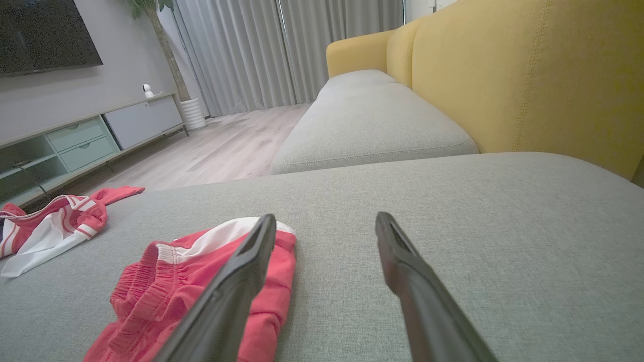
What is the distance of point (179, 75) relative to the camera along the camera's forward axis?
3.036 metres

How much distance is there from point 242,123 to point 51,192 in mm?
1918

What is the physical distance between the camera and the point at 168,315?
17.9 cm

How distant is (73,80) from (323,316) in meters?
3.038

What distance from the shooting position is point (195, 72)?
3.640 meters

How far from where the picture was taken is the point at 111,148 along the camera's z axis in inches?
79.00

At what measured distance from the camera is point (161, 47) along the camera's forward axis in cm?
300.6

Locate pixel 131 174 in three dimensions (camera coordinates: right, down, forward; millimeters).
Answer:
(-1570, -218, 2003)

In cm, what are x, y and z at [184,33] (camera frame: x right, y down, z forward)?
(-192.8, -235.7, 338.4)

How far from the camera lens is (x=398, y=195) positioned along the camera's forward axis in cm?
33.9

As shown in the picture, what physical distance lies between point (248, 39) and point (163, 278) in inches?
156.71

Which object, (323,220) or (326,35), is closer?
(323,220)

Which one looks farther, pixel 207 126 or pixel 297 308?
pixel 207 126

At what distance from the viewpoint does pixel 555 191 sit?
0.992 feet

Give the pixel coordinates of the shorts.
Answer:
(151, 286)

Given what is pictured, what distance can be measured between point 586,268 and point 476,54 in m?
0.622

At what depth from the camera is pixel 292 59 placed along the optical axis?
3416 millimetres

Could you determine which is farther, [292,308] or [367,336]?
[292,308]

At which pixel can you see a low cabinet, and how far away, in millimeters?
(90, 136), 1850 millimeters
